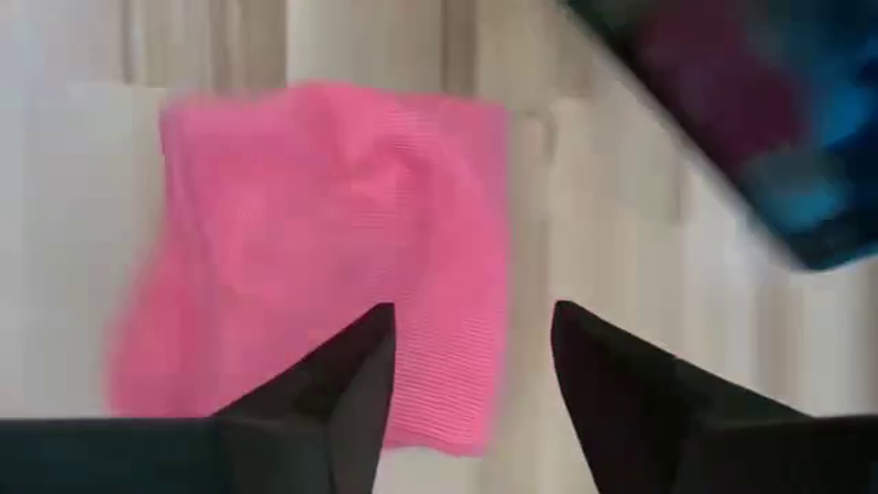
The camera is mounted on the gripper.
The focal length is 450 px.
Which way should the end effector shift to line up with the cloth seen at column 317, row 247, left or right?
left
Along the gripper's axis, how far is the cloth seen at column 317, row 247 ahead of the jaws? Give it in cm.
6.0
